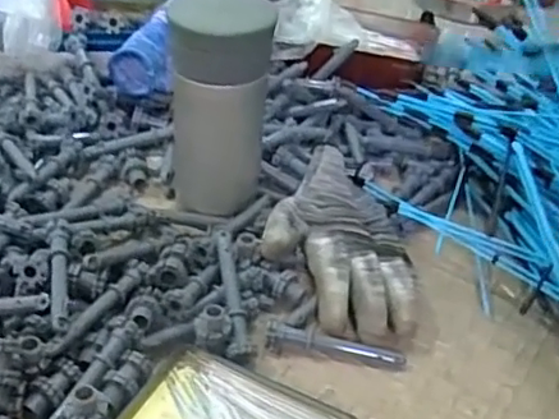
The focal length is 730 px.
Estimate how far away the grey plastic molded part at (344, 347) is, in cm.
49.4
